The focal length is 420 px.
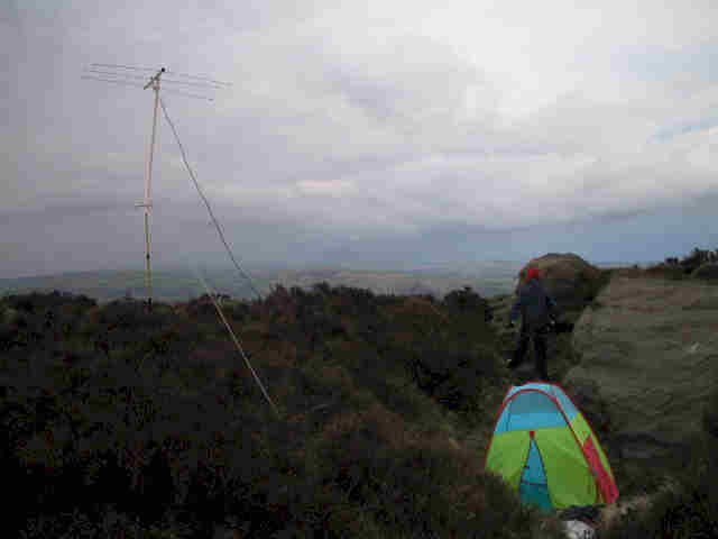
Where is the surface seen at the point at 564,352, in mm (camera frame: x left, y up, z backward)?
(-5882, -2356, -11906)

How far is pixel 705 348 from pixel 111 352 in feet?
31.8

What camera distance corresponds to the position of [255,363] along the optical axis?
23.7 ft

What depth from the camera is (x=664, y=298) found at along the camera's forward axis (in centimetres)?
951

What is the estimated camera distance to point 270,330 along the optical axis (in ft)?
30.7

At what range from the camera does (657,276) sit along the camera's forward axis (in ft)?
38.8

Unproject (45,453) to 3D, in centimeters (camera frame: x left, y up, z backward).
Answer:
(272, -159, -362)

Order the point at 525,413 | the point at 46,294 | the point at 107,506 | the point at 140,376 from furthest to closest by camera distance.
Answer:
the point at 46,294
the point at 525,413
the point at 140,376
the point at 107,506

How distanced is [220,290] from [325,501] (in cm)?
392

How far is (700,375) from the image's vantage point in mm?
7027

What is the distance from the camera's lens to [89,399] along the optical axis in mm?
4594

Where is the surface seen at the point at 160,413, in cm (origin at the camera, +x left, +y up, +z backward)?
(212, -155, -447)

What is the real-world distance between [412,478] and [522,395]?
355 centimetres

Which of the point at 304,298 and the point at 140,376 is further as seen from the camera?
the point at 304,298

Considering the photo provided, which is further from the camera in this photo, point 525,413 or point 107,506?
point 525,413

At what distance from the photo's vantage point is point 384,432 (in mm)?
5742

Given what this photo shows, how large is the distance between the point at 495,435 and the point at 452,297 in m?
10.6

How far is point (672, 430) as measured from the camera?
6.69 meters

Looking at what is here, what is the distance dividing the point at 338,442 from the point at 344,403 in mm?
1697

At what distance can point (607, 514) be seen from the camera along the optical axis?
514cm

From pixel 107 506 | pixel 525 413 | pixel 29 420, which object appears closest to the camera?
pixel 107 506

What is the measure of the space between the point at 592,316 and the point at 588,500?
5.26 m
